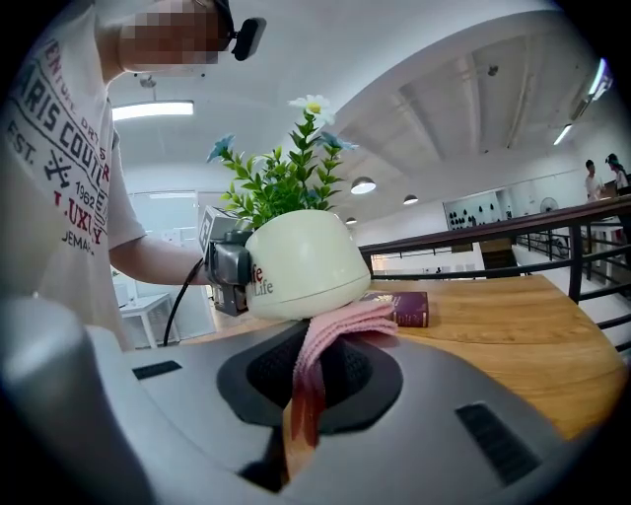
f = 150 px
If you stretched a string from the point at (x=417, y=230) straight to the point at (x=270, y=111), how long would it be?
Straight line: 5.79 meters.

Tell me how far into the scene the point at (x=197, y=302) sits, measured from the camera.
Somewhere near 1.81 meters.

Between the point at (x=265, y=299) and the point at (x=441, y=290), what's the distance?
Just about 0.68 meters.

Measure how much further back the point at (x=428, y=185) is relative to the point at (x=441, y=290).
It's 3.84 meters deeper.

